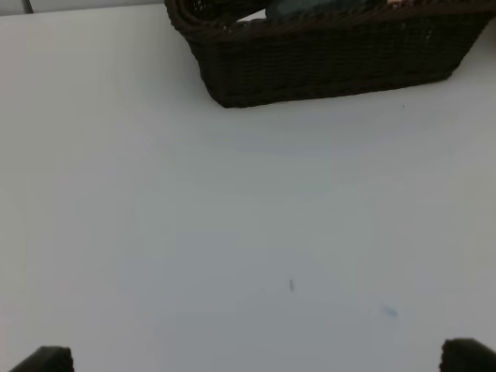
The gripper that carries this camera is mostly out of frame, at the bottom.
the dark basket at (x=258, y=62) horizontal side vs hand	right
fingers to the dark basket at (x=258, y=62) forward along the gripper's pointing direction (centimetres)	36
